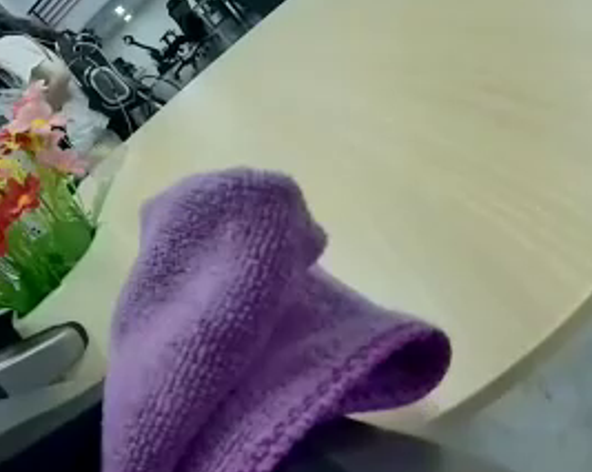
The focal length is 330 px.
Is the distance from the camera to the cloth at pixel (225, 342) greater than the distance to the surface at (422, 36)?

no

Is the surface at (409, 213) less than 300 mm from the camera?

yes

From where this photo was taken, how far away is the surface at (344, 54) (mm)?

about 436 mm

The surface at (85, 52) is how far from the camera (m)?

about 0.929 m

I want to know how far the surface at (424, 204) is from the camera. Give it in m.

about 0.231 m

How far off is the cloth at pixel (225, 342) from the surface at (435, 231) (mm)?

about 178 mm

